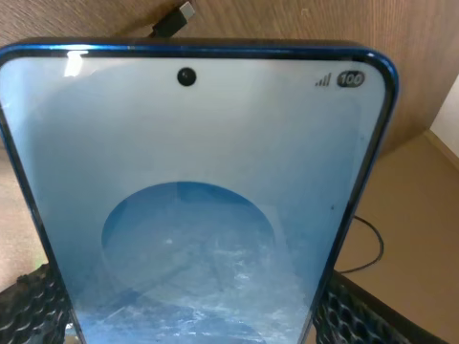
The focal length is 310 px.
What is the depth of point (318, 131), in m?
0.060
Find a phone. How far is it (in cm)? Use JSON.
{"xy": [192, 144], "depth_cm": 6.3}
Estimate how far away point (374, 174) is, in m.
0.798
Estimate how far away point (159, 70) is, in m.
0.055
